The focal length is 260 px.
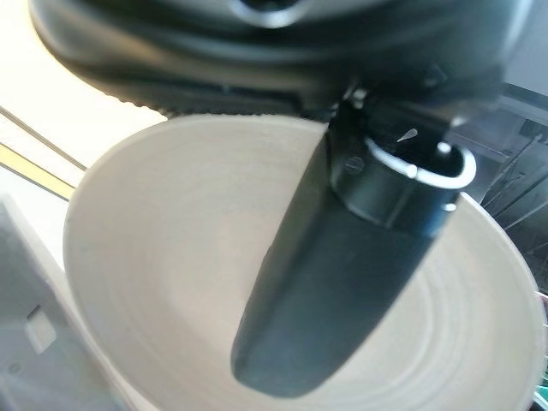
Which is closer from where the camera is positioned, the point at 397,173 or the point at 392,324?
the point at 397,173

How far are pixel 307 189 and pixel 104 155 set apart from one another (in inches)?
1.98

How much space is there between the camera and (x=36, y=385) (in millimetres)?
214

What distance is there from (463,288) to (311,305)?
0.04 meters

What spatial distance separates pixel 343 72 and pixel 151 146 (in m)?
0.04

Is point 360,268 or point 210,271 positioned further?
point 210,271

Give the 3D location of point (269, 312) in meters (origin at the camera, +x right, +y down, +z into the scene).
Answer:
(-0.004, 0.025, 0.066)

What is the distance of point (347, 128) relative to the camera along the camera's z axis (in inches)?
1.98

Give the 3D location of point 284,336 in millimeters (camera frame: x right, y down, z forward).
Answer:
(0, 32, 69)

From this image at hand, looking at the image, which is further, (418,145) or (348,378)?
(348,378)

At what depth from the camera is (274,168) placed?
2.43 inches

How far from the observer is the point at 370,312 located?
6.3 cm

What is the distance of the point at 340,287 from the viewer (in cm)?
6.0

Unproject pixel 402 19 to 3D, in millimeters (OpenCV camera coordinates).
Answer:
(19, -32, 42)

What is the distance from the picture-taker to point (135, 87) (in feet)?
0.19

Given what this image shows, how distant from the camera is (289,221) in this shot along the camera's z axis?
0.198ft

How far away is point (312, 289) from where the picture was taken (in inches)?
2.40

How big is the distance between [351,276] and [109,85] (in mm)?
69

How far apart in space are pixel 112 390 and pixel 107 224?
0.21m

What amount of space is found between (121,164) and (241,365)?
0.211 ft

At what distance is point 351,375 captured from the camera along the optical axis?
83 millimetres
